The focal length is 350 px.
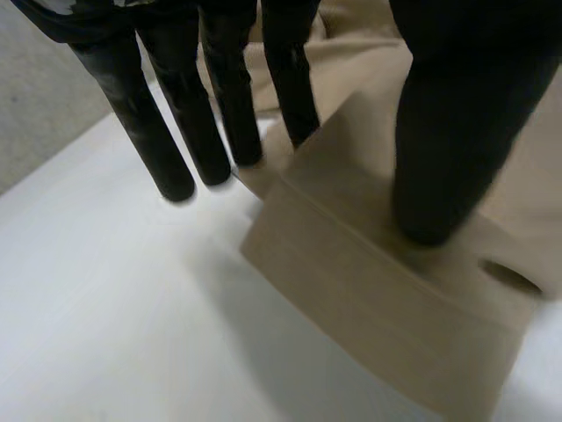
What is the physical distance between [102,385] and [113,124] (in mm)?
455

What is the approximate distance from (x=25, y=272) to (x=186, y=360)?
0.21 metres

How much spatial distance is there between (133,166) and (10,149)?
35.4cm

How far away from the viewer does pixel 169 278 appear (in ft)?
0.73

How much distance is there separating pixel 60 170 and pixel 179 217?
0.36m

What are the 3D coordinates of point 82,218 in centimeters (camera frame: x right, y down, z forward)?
(-19.3, 0.4, 33.1)

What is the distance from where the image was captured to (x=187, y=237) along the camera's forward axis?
0.794 ft

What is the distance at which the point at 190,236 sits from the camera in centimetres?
24.2

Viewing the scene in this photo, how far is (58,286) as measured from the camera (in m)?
0.26

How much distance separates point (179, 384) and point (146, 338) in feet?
0.14

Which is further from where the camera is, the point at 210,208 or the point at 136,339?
the point at 210,208

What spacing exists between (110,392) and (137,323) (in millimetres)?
38

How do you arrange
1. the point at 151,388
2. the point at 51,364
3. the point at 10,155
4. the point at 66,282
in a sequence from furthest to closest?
the point at 10,155, the point at 66,282, the point at 51,364, the point at 151,388

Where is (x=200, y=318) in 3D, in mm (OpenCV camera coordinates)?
(-45, 58, 190)

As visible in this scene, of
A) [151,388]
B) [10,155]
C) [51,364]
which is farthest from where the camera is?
[10,155]

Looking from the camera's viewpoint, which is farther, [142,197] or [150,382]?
[142,197]

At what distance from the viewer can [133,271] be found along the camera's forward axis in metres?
0.24

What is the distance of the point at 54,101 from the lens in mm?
577

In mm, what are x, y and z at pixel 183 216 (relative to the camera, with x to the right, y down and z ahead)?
(-75, 2, 262)

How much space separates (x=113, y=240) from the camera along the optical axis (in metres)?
0.28

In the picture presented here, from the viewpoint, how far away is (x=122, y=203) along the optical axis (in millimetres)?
320

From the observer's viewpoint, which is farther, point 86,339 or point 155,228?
point 155,228

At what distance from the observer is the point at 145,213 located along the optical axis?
0.29 meters
